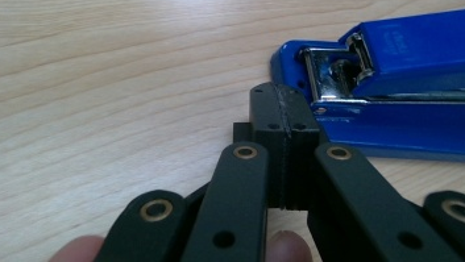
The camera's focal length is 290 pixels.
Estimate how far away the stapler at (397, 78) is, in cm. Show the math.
True size ~ 5.1 cm
Opposite edges: (397, 19), (397, 156)
Size in the image = 156 - 19 = 137 px
Depth = focal length * true size / size in the image = 290 * 5.1 / 137 = 10.8 cm
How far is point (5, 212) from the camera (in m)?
0.082
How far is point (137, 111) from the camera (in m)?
0.105
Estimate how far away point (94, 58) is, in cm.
11.2
